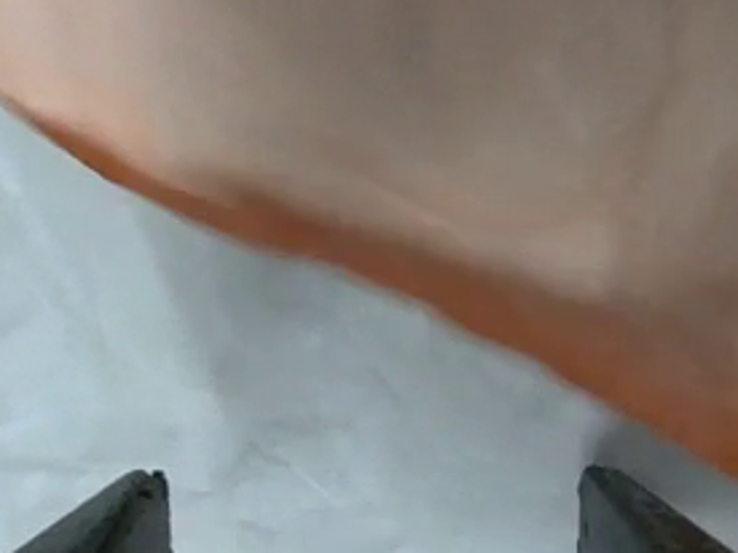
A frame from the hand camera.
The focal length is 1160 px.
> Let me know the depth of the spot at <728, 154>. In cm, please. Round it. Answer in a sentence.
Along the camera's viewing axis, the spot at <728, 154> is 14 centimeters out.
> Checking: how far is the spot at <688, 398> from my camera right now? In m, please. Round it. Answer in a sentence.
The camera sees the spot at <688, 398> at a depth of 0.15 meters.
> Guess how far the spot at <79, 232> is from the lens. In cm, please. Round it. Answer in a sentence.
The z-distance from the camera to the spot at <79, 232> is 18 centimeters.
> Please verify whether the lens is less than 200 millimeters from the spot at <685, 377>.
Yes
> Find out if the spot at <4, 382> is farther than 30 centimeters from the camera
No
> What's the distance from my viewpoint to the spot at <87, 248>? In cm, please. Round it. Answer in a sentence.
Relative to the camera, the spot at <87, 248> sits at a depth of 18 centimeters.
